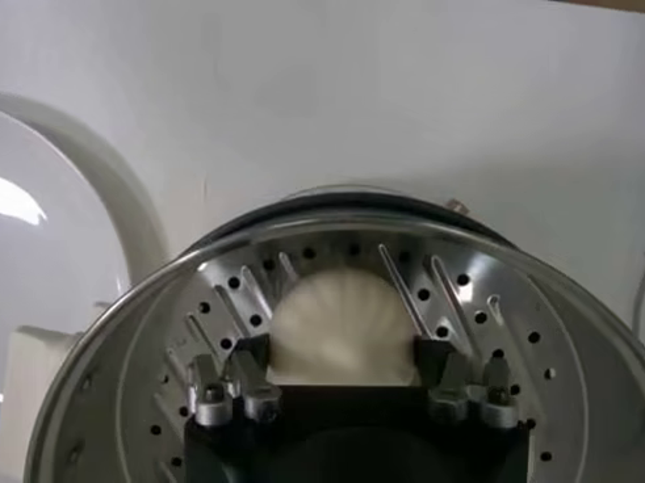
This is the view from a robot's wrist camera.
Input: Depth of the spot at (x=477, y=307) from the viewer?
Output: 24 centimetres
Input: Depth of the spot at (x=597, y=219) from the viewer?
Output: 38 centimetres
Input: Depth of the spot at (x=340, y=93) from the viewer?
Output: 36 centimetres
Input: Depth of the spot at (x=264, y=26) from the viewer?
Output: 35 centimetres
